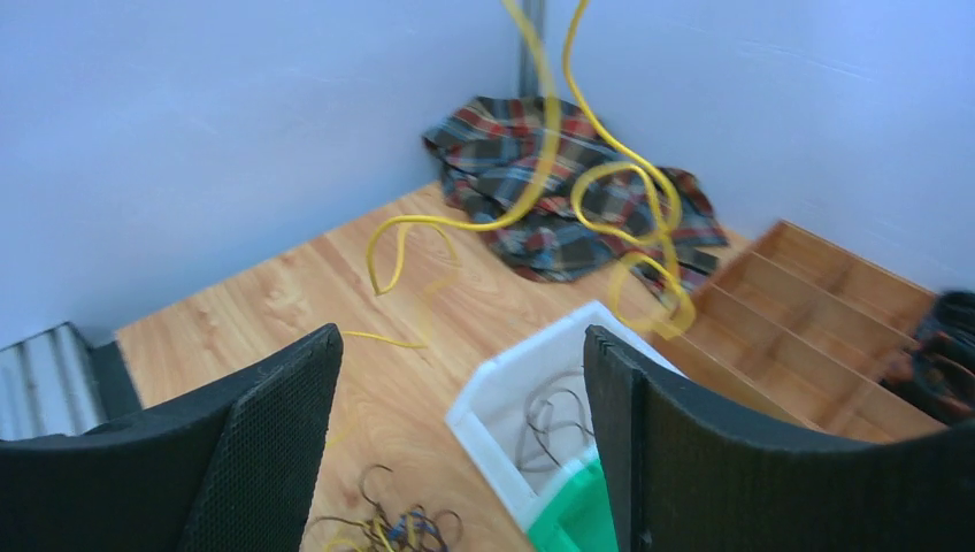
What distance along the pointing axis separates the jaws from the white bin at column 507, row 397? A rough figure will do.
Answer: 0.14 m
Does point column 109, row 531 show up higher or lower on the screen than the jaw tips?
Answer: lower
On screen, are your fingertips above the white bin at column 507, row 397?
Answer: yes
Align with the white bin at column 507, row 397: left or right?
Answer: right
